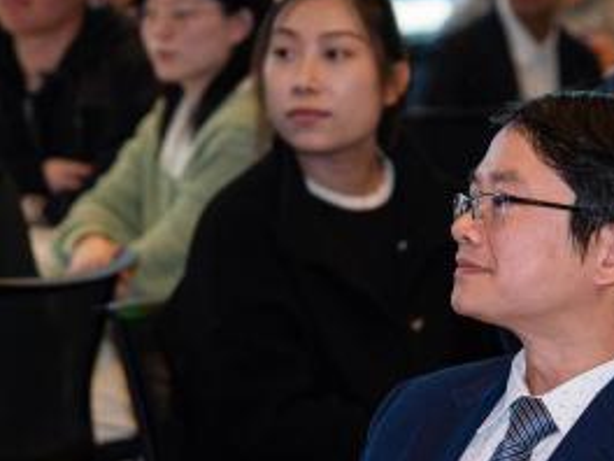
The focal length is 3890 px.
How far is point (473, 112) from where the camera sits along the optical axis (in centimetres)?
921

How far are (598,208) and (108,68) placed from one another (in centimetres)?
562

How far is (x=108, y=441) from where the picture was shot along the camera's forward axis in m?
6.94

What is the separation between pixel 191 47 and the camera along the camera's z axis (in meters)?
8.01

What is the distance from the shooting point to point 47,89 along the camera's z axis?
954 centimetres

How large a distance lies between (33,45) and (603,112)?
5.70 m

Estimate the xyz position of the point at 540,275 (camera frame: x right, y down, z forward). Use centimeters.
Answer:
(23, 4, 385)

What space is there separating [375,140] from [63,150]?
3147mm

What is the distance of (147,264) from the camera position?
24.6ft

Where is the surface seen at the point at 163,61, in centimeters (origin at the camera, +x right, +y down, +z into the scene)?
(-29, -34, 799)

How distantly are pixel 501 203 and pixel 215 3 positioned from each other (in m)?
4.14

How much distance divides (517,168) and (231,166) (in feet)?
12.4

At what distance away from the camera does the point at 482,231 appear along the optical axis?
12.8ft

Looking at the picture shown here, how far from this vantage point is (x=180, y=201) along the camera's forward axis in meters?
7.61

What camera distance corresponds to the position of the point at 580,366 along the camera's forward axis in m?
3.88

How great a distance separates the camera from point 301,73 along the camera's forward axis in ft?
20.5

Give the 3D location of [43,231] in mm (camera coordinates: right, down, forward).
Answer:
(-593, 3, 8813)

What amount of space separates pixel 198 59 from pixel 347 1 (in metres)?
1.60
